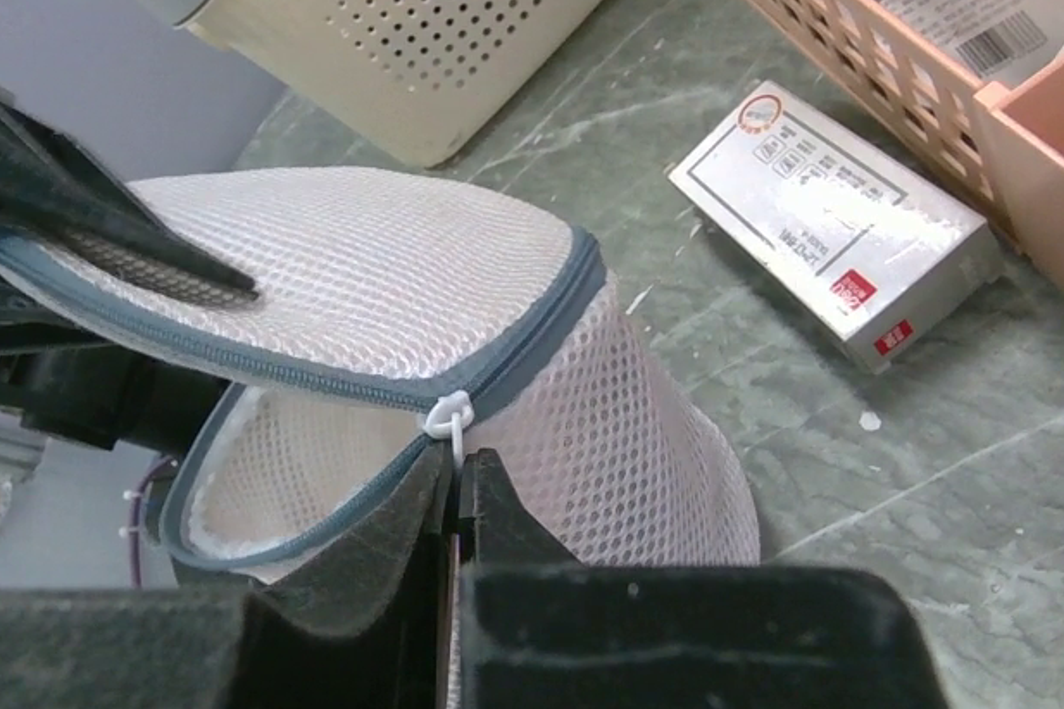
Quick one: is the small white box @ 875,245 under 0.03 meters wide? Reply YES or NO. NO.
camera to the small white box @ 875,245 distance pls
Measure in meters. 0.25 meters.
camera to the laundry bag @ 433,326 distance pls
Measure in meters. 0.16 meters.
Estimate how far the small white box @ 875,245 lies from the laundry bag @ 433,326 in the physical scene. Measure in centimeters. 17 centimeters.
